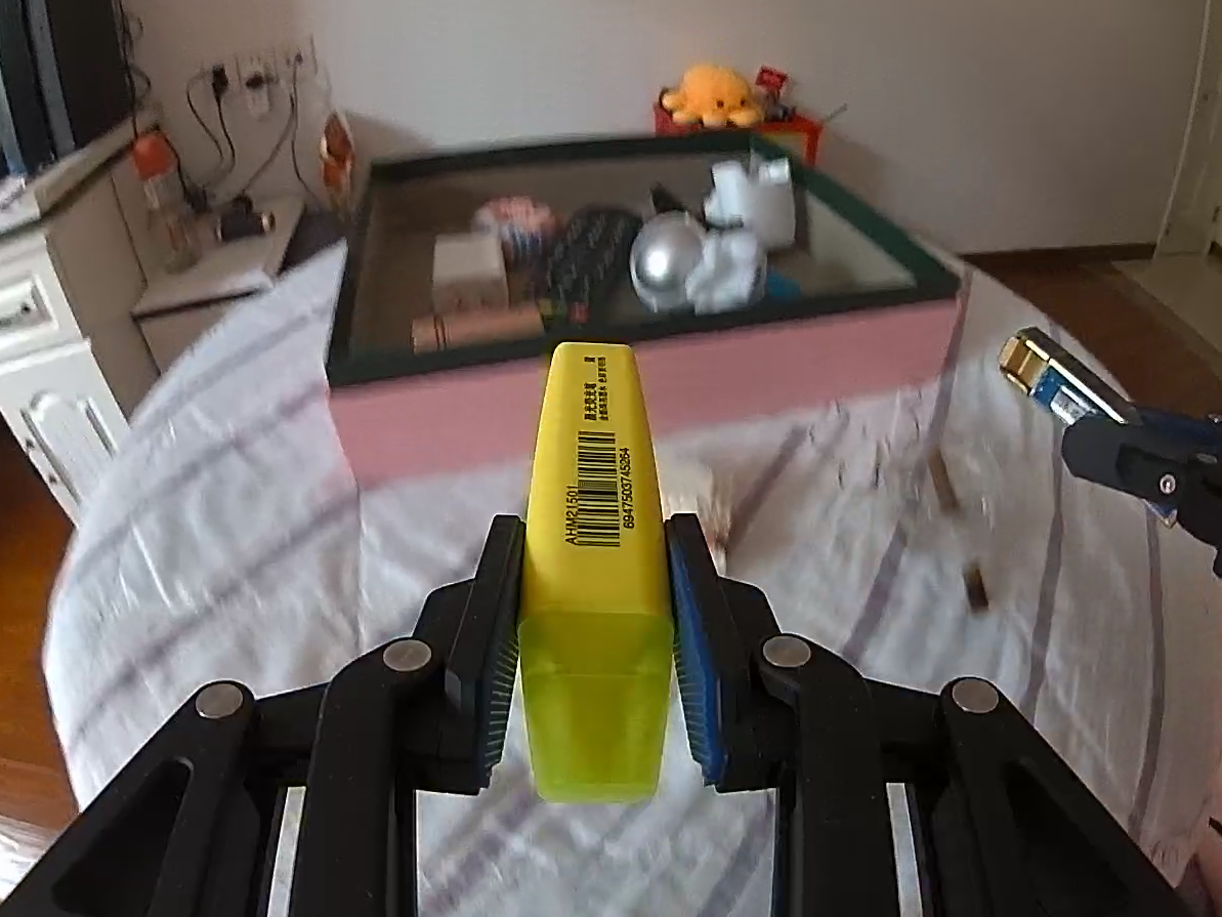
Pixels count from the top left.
open gripper how much for the yellow highlighter seen at (594, 498)?
~24 mm
i need the depth for the pink box seen at (792, 371)
~256 mm
Estimate how far from the lens the blue case seen at (1055, 385) is.
~150 mm
Which sits in front relative to the camera, the yellow highlighter seen at (594, 498) or the brown stick seen at (947, 488)?
the yellow highlighter
